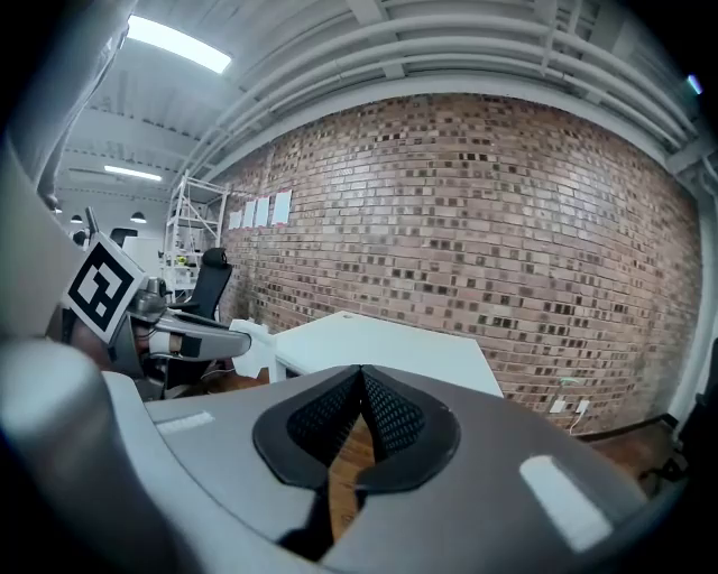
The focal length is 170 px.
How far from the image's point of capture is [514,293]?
0.688 m

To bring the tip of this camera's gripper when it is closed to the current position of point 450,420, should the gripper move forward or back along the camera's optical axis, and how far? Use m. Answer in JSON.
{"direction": "back", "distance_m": 0.060}

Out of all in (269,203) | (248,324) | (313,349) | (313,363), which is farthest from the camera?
(269,203)

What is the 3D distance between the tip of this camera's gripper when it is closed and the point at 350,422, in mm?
40

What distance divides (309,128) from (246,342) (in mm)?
1877

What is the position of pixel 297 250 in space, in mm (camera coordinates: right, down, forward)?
(-489, -250, 1246)

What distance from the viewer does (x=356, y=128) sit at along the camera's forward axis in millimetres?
1021

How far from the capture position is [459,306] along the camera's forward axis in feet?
2.658

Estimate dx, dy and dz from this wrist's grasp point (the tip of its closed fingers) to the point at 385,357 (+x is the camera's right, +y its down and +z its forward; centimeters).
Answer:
(9.1, 20.8, 45.6)

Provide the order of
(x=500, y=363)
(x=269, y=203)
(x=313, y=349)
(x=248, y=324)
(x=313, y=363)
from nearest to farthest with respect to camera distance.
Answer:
1. (x=248, y=324)
2. (x=313, y=363)
3. (x=313, y=349)
4. (x=500, y=363)
5. (x=269, y=203)

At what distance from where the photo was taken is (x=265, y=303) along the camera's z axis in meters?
1.437

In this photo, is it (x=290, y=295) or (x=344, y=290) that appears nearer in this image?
(x=344, y=290)

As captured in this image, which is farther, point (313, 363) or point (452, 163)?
point (452, 163)

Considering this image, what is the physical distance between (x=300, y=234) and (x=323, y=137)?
870mm

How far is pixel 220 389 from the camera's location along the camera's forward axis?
0.987m

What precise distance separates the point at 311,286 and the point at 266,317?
0.647 meters

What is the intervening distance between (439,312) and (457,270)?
0.239 meters

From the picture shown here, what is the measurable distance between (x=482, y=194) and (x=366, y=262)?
2.529 ft

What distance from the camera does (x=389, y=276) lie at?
962mm

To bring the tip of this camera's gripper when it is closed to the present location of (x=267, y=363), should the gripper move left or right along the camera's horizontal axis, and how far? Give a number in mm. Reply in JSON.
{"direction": "left", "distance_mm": 111}

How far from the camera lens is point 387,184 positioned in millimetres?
946

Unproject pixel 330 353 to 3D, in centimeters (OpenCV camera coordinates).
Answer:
(-10.5, 24.1, 54.4)

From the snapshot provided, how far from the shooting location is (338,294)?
43.58 inches

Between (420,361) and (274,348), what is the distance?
0.513 m

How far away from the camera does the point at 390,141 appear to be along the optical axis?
92.1 cm

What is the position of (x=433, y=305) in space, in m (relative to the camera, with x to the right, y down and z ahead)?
(0.390, 0.122, 0.867)

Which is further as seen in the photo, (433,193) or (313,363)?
(433,193)
